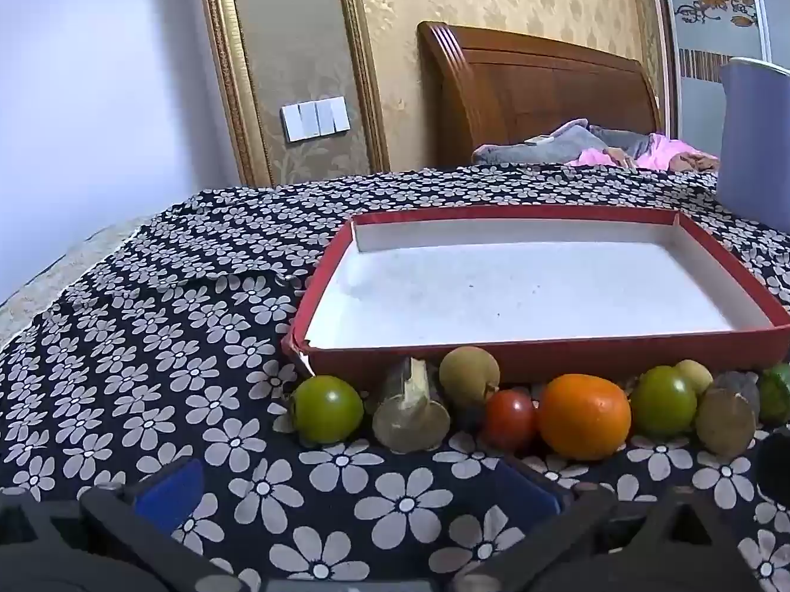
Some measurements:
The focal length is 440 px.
Is the green tomato @ [327, 409] more than 10 mm wide from edge to edge?
A. Yes
B. No
A
In the photo, is the cloth @ [156, 361] further right or further left than the green tomato @ [327, 409]?
A. right
B. left
B
Which horizontal direction in the frame leads the green tomato @ [327, 409] to the small red tomato @ [508, 430]?
A. left
B. right
B
If the cloth @ [156, 361] were pushed to the green tomato @ [327, 409], would it move closer to the viewer or farther from the viewer?
A. closer
B. farther
A
